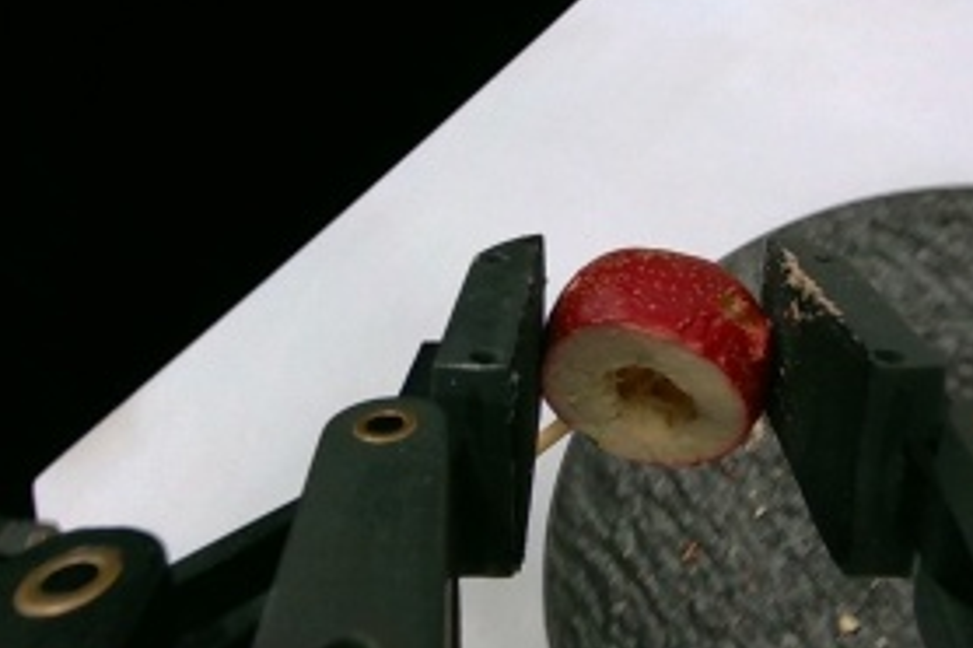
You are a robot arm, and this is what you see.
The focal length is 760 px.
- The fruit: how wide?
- A grasp on the fruit requires a jaw opening of about 2.7 cm.
